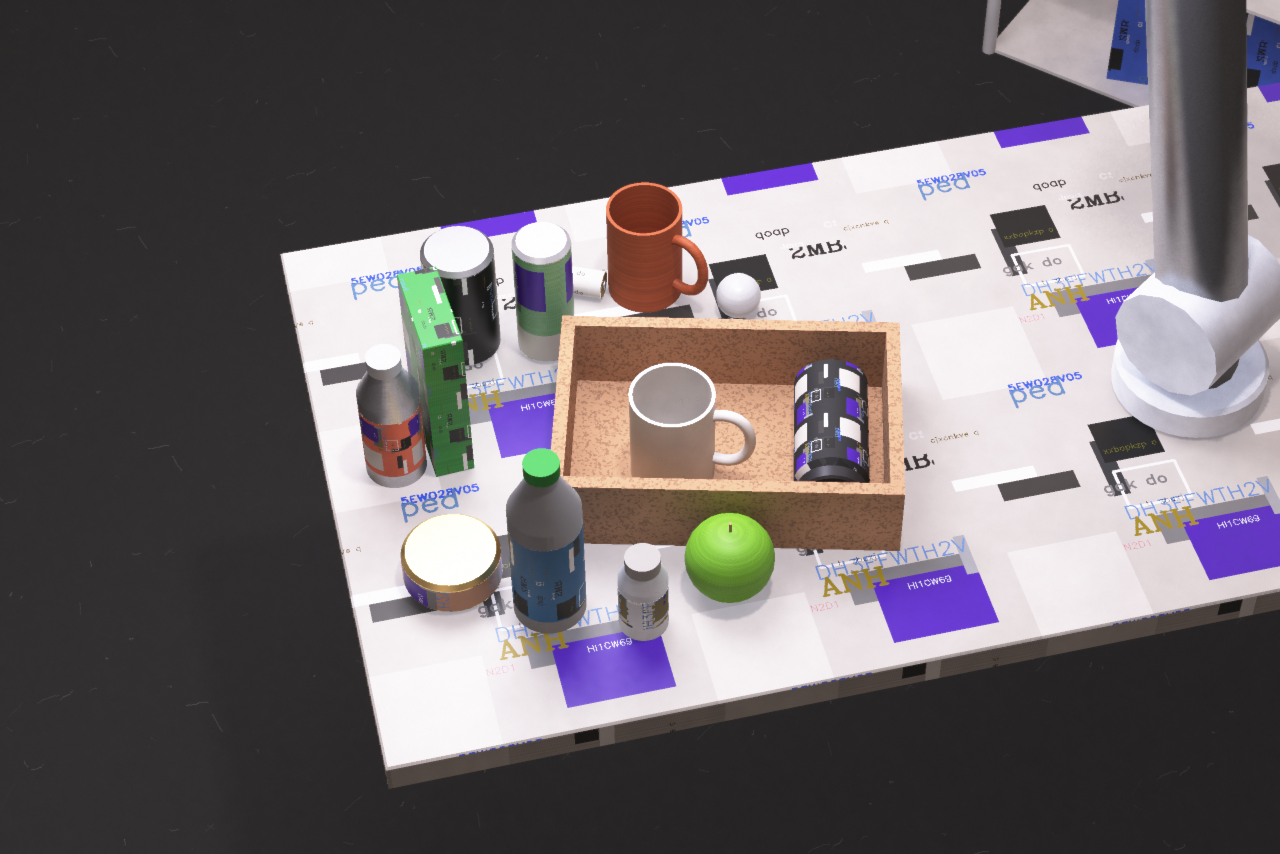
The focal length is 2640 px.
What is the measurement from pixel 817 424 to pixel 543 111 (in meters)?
1.394

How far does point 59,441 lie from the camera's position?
10.470ft

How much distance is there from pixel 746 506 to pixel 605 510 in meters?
0.120

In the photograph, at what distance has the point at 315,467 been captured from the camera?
10.360 feet

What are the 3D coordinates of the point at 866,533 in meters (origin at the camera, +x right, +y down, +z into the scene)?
(0.193, 0.091, 2.252)

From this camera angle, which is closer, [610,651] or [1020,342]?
[610,651]

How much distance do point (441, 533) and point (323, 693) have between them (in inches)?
29.41

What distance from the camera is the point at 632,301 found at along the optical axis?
2.453m

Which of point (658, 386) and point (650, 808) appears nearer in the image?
point (658, 386)

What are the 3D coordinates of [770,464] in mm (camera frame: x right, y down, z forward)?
(115, 33, 2331)

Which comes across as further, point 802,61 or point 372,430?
point 802,61

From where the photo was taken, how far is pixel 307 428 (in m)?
3.200

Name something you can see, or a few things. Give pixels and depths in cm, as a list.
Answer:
- jar (831,423): 227.5 cm
- bottle (546,546): 212.8 cm

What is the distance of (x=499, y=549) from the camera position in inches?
87.96

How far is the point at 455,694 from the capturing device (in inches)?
85.60

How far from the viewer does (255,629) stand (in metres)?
2.998

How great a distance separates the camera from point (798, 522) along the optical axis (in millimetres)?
2245

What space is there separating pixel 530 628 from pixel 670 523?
151 millimetres
